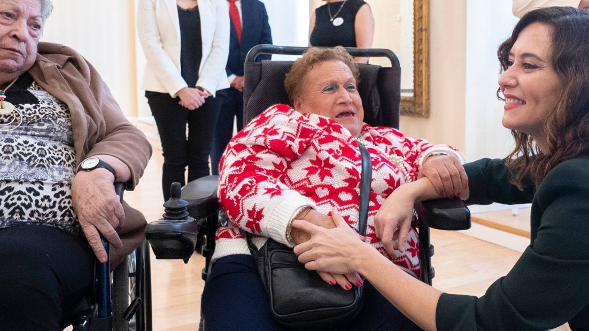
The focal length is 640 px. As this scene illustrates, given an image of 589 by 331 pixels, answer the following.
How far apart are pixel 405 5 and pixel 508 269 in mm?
1970

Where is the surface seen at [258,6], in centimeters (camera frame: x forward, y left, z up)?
(371, 21, 94)

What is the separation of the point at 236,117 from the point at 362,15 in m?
0.94

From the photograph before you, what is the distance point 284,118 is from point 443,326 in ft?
2.34

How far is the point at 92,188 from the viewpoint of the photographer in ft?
4.31

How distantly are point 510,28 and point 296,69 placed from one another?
2.42 metres

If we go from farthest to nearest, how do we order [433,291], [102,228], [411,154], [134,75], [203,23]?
[134,75], [203,23], [411,154], [102,228], [433,291]

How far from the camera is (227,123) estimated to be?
3.59m

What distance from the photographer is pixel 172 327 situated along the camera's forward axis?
88.6 inches

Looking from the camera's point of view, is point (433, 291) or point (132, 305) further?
point (132, 305)

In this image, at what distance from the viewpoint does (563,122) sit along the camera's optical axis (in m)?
1.01

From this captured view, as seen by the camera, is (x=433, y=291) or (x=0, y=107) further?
(x=0, y=107)

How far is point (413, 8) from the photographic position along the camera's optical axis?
3.99 m

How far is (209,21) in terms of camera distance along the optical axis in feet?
10.5

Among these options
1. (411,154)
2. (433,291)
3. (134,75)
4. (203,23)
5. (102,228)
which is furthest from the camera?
(134,75)

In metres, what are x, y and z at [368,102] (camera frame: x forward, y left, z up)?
(1.83, -0.21, 0.18)

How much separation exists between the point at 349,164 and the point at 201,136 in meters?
1.83

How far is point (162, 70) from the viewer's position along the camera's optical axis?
308cm

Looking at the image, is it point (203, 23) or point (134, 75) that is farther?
point (134, 75)

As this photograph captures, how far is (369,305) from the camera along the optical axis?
1.24m

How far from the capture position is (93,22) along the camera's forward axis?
8558mm

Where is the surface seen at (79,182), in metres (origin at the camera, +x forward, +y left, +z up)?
(1.33, 0.45, -0.04)

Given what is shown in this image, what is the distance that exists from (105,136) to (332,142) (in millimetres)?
564
